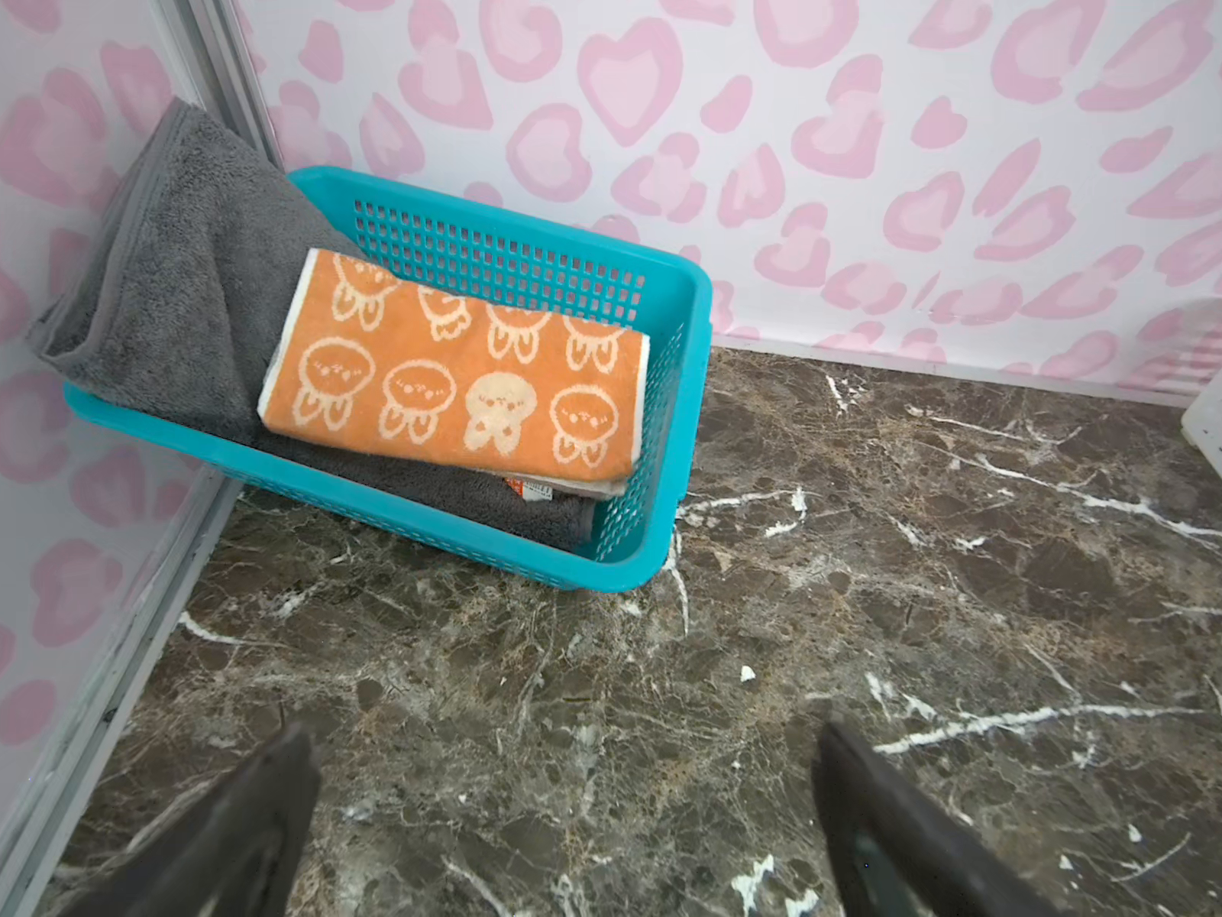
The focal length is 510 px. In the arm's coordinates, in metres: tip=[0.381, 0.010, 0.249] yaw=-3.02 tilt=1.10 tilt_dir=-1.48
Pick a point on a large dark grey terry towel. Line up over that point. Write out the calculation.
Large dark grey terry towel: pixel (163, 329)
Spot straight below the gripper: (520, 828)
Error right in the picture: about -0.212 m
Error up in the picture: about 0.212 m
Picture right, in the arm's axes = (cos(yaw), sin(yaw)) = (cos(-3.02), sin(-3.02)) = (-0.993, -0.121)
Picture up, in the arm's axes = (-sin(yaw), cos(yaw)) = (0.121, -0.993)
Move = error right * picture right + error up * picture up = -0.212 * (-0.993, -0.121) + 0.212 * (0.121, -0.993) = (0.236, -0.185) m
Goal = tip + move = (0.381, 0.010) + (0.236, -0.185) = (0.617, -0.175) m
Distance to move = sqrt(0.236^2 + (-0.185)^2) = 0.300 m
Lined up already (within 0.02 m)? 0.300 >= 0.02, so no
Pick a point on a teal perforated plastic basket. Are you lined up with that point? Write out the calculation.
Teal perforated plastic basket: pixel (473, 250)
Spot straight below the gripper: (520, 828)
Error right in the picture: about -0.056 m
Error up in the picture: about 0.368 m
Picture right, in the arm's axes = (cos(yaw), sin(yaw)) = (cos(-3.02), sin(-3.02)) = (-0.993, -0.121)
Picture up, in the arm's axes = (-sin(yaw), cos(yaw)) = (0.121, -0.993)
Move = error right * picture right + error up * picture up = -0.056 * (-0.993, -0.121) + 0.368 * (0.121, -0.993) = (0.100, -0.359) m
Goal = tip + move = (0.381, 0.010) + (0.100, -0.359) = (0.481, -0.349) m
Distance to move = sqrt(0.100^2 + (-0.359)^2) = 0.373 m
Lined up (within 0.02 m)? 0.373 >= 0.02, so no
